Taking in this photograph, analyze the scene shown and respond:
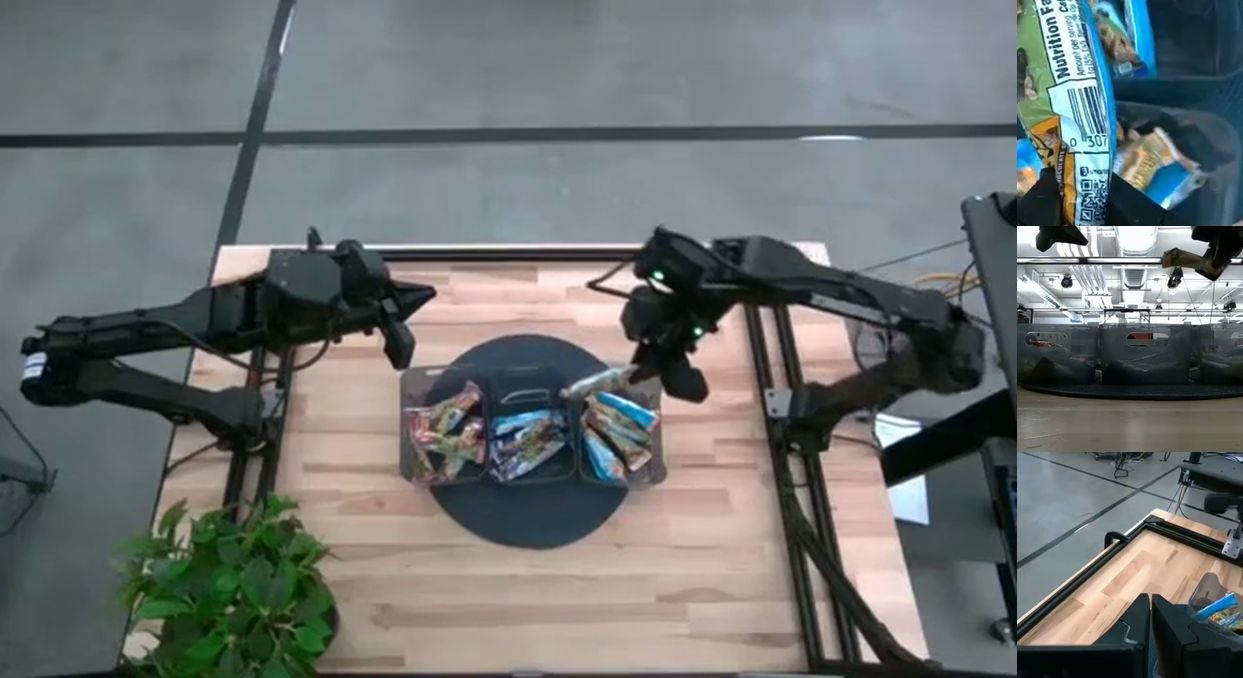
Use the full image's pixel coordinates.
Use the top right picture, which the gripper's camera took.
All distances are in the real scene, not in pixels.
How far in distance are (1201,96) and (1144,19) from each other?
8.3cm

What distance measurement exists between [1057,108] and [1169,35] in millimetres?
263

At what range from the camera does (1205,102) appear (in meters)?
0.33

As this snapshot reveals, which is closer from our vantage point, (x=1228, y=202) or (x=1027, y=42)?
(x=1027, y=42)

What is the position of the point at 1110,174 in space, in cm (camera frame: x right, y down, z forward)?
(-0.5, 1.6, 9.1)

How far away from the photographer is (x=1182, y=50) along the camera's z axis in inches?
13.19

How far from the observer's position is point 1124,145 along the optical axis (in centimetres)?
27.3

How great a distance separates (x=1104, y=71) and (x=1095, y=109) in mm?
12

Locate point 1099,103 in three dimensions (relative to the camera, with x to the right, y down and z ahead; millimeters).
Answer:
(-8, -3, 93)

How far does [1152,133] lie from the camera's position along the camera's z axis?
27.2 centimetres

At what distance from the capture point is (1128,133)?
276 mm

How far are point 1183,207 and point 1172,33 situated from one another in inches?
6.11

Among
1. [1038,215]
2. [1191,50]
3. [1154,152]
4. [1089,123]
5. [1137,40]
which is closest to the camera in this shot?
[1038,215]

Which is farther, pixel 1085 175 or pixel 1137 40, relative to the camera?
pixel 1137 40

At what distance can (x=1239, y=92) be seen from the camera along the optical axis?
12.93 inches

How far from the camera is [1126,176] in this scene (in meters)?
0.27

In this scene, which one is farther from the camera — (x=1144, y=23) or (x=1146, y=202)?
(x=1144, y=23)

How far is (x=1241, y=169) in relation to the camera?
1.028ft

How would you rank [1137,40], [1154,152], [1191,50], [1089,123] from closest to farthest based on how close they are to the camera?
1. [1089,123]
2. [1154,152]
3. [1137,40]
4. [1191,50]

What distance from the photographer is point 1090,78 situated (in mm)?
93

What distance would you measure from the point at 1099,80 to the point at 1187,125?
9.28 inches

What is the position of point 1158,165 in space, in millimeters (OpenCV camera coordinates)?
(21, 41, 281)
